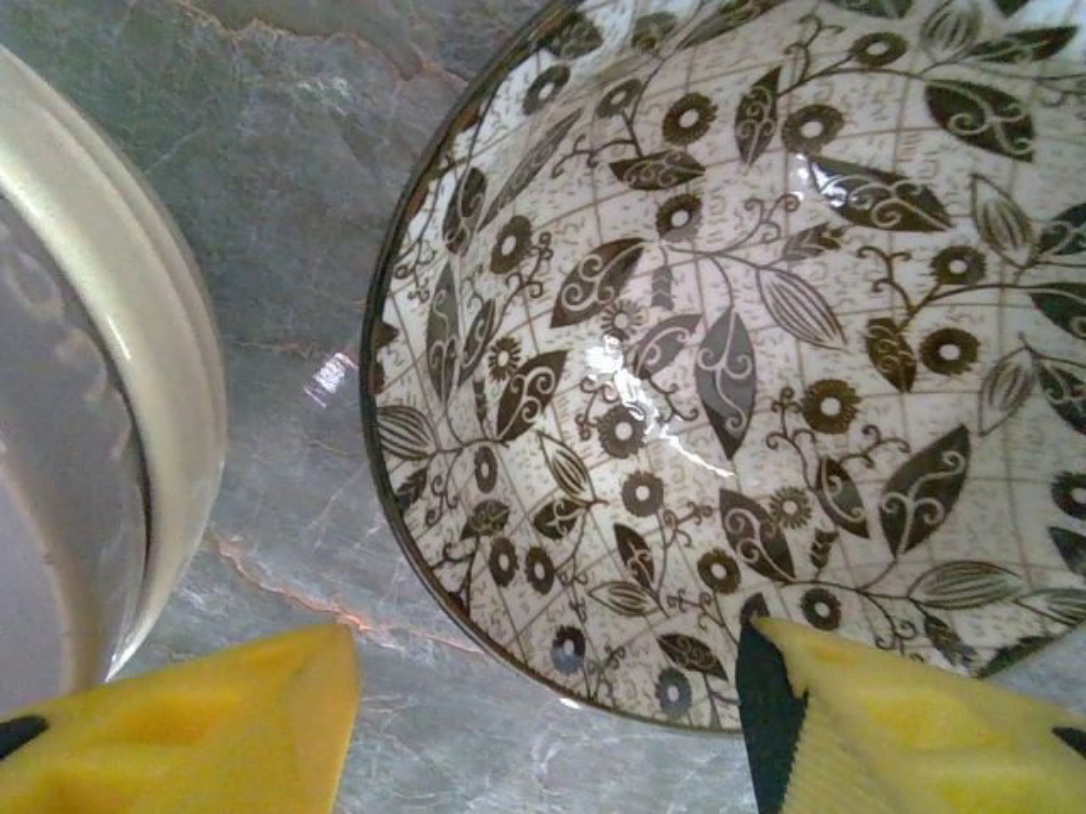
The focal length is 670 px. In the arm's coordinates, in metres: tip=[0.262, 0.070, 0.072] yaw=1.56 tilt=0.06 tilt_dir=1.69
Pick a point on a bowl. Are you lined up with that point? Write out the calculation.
Bowl: at (725, 348)
Where the gripper would land: (537, 578)
Error right in the image: about 0.040 m
Error up in the image: about 0.024 m
Image right, in the arm's axes = (cos(yaw), sin(yaw)) = (cos(1.56), sin(1.56)) = (0.011, 1.000)
Image up, in the arm's axes = (-sin(yaw), cos(yaw)) = (-1.000, 0.011)
Move = error right * image right + error up * image up = 0.040 * (0.011, 1.000) + 0.024 * (-1.000, 0.011) = (-0.024, 0.040) m
New position = tip + move = (0.262, 0.070) + (-0.024, 0.040) = (0.238, 0.110) m
Length of the move = sqrt((-0.024)^2 + 0.040^2) = 0.047 m
Lined up (within 0.02 m)? 0.047 >= 0.02, so no
